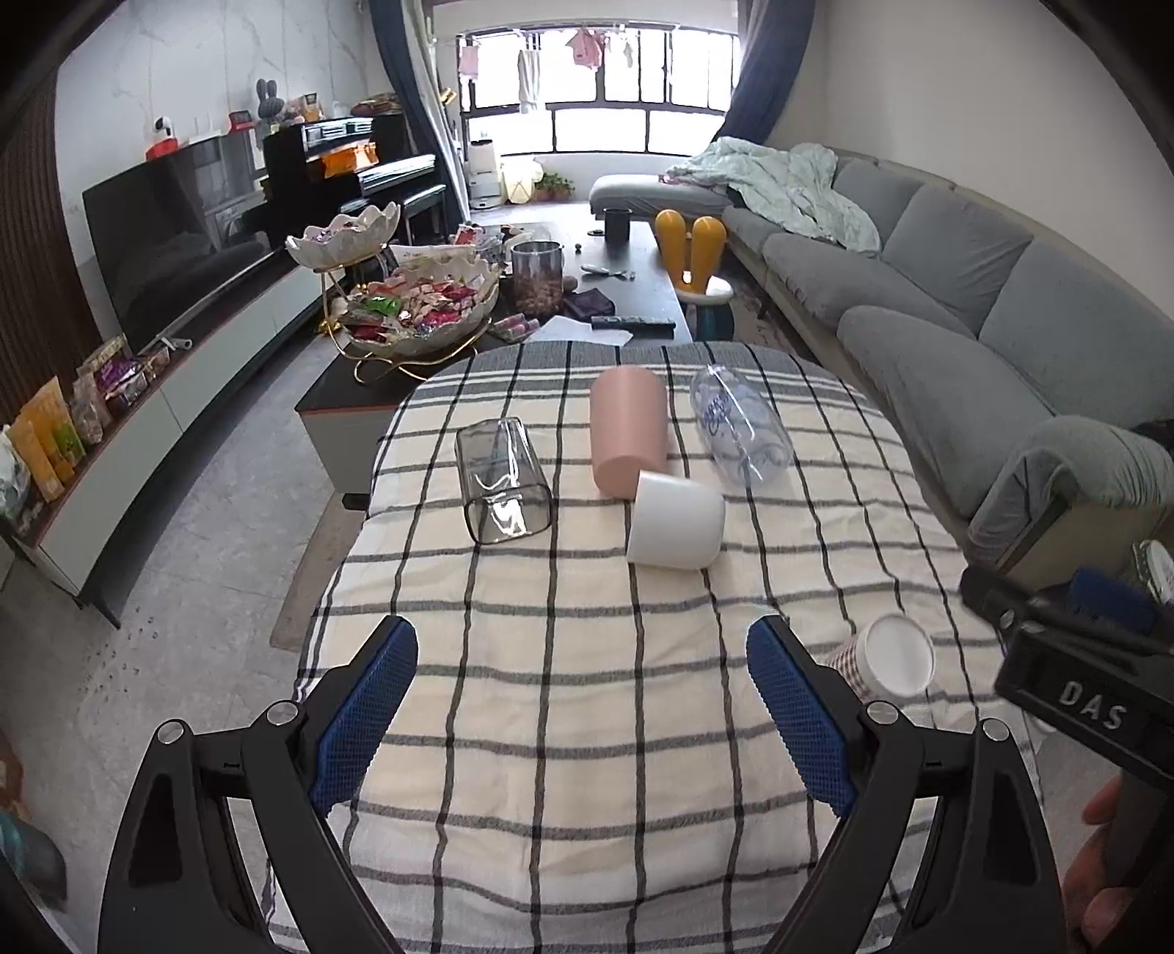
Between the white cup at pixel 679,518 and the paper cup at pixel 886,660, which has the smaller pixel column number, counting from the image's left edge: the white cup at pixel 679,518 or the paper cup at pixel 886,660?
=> the white cup
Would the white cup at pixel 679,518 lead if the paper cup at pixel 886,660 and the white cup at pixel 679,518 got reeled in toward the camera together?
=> no
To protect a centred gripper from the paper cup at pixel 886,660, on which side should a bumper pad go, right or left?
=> right
